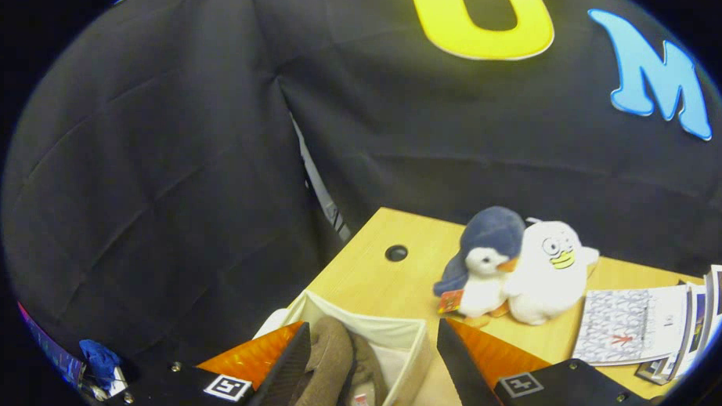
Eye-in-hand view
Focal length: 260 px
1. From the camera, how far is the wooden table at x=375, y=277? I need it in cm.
57.4 centimeters.
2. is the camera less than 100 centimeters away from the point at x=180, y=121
Yes.
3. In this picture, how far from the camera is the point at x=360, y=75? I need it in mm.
628 millimeters.
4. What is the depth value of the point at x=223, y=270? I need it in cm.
77.4 centimeters.
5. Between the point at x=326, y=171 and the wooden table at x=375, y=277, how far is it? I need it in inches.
21.5 inches.
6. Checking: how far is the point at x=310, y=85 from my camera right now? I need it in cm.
73.9 centimeters.
